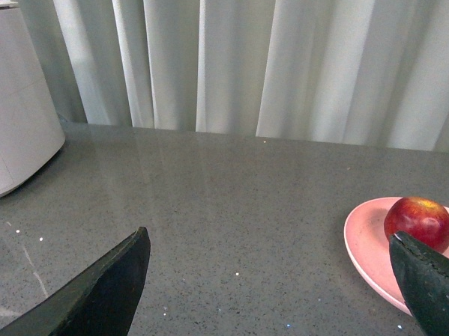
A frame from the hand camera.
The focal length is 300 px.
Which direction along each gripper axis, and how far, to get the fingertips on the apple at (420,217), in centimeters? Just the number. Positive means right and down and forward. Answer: 22.5, 16.6, 22.7
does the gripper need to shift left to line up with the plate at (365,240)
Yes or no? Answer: no
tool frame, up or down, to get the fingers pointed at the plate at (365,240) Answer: down
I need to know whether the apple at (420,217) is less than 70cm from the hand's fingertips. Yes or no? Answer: yes
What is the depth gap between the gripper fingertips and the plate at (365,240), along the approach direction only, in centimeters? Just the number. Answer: 25.0
